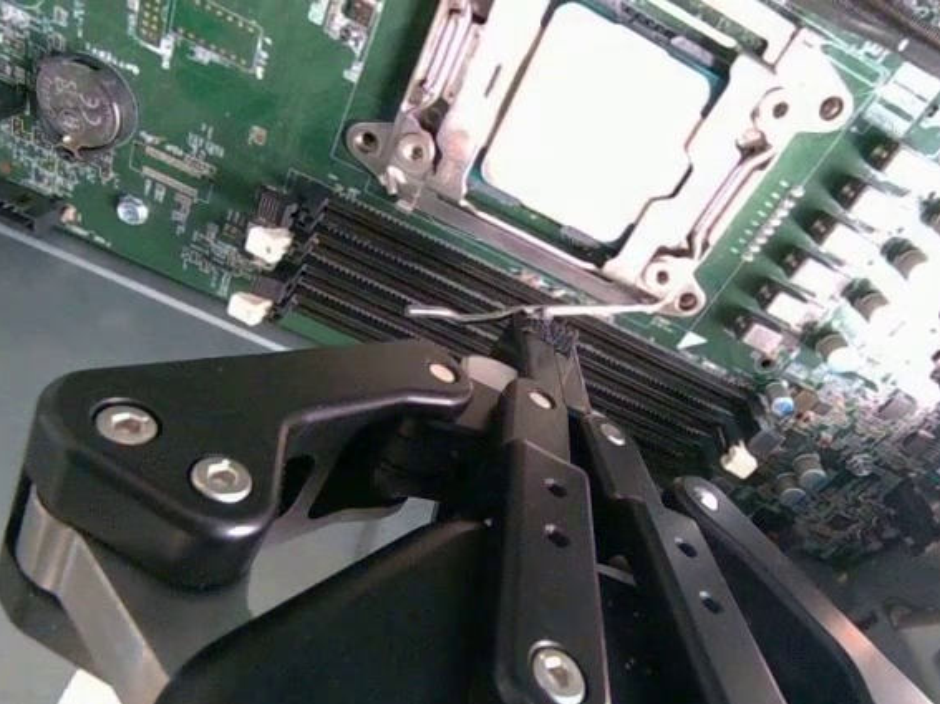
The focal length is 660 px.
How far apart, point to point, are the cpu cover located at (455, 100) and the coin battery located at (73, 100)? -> 93 mm.
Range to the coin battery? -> 157 mm.
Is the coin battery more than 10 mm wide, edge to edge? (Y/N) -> Y.
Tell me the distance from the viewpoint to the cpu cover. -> 149 mm.
